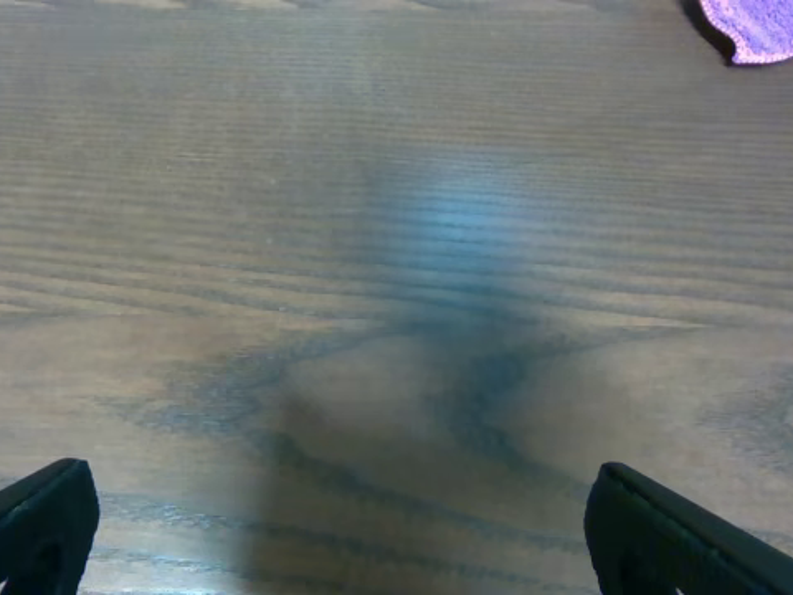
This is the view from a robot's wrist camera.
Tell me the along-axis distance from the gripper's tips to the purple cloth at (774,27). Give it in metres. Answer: 0.228
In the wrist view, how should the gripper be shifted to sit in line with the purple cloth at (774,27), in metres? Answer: right 0.219; up 0.077
